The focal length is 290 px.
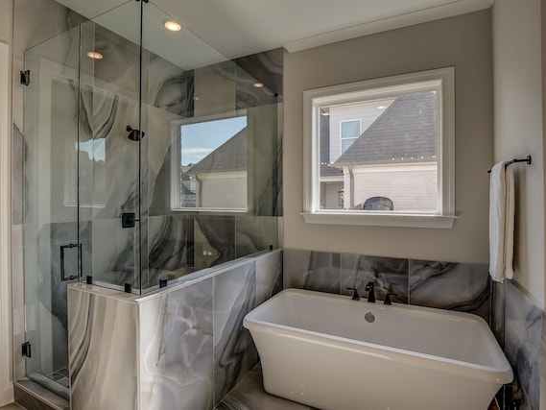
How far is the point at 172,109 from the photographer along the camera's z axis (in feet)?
8.96

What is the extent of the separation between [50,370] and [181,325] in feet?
4.15

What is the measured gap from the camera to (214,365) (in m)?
1.89

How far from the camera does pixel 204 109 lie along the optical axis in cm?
290

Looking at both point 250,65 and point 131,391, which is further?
point 250,65

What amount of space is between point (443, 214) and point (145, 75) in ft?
7.95

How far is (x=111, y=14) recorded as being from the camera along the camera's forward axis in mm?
2057

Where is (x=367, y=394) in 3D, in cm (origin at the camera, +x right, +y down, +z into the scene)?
(55, 111, 171)

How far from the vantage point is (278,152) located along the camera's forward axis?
2783 millimetres

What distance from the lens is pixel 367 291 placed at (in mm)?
2323

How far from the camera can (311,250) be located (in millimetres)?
2629

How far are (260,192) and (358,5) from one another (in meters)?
1.69

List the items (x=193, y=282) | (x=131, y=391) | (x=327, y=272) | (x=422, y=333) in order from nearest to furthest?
1. (x=131, y=391)
2. (x=193, y=282)
3. (x=422, y=333)
4. (x=327, y=272)

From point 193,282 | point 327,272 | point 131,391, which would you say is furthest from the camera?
point 327,272

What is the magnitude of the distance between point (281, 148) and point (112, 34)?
1.59 meters

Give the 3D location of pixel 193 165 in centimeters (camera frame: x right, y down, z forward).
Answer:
(-79, -39, 287)

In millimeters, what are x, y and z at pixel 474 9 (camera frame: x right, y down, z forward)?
(1430, -1389, 2067)

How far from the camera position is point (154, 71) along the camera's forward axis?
239cm

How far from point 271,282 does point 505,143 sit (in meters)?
1.95

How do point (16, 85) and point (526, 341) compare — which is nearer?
point (526, 341)

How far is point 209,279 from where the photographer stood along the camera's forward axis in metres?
1.86

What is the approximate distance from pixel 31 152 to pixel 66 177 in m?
0.26

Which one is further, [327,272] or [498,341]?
[327,272]
